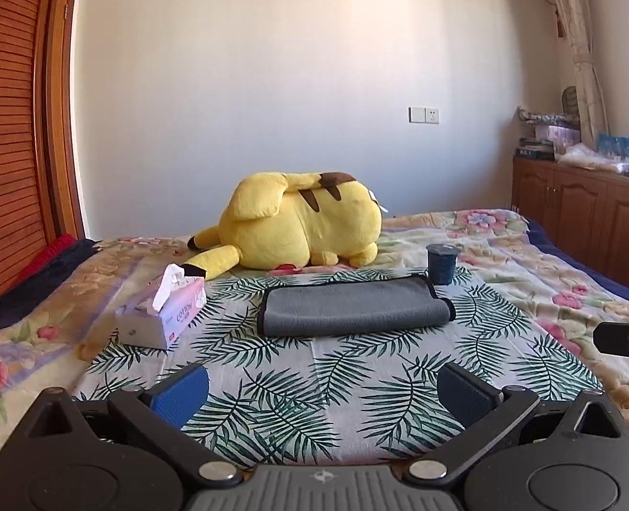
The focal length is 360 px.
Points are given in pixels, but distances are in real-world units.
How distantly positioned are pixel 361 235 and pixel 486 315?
0.368 m

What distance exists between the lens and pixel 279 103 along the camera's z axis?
168.3 centimetres

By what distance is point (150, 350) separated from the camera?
1.517ft

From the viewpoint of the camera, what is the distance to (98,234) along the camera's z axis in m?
1.803

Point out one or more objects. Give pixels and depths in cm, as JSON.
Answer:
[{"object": "palm-leaf cloth", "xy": [322, 383], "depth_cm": 39.1}, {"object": "yellow plush toy", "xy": [303, 227], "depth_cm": 81.6}, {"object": "dark cup", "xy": [442, 263], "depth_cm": 64.3}, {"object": "pink tissue box", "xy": [162, 314], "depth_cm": 45.5}, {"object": "grey towel", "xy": [353, 309], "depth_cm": 55.4}]

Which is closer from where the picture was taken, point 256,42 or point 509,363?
point 509,363

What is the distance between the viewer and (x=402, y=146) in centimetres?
179.1

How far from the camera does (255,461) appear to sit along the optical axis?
0.275 m

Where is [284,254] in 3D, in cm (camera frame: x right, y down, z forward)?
(-6.7, -0.3, 79.4)

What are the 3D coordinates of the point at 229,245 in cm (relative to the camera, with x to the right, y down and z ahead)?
(-18.8, -2.3, 77.9)

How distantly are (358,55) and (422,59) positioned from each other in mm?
349

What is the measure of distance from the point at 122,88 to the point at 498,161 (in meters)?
2.130

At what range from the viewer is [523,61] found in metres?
1.641

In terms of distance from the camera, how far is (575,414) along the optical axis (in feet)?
0.214

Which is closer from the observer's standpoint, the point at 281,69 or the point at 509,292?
the point at 509,292

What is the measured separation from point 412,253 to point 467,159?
4.072ft

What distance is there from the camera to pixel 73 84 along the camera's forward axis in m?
1.493

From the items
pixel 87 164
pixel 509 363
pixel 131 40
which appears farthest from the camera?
pixel 87 164
